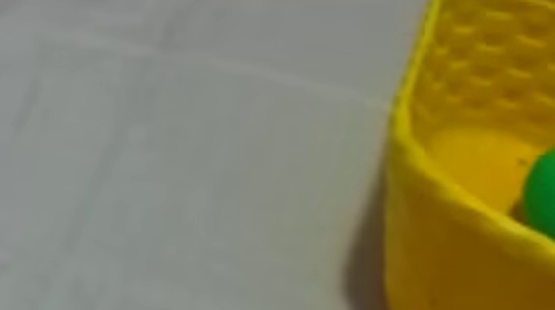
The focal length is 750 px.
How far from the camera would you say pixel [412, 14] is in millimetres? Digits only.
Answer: 548
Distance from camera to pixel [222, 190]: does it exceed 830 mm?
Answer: no
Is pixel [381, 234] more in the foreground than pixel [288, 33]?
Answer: yes
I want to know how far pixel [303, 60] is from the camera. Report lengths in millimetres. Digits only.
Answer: 472
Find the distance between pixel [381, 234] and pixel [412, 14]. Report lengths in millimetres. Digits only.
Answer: 235
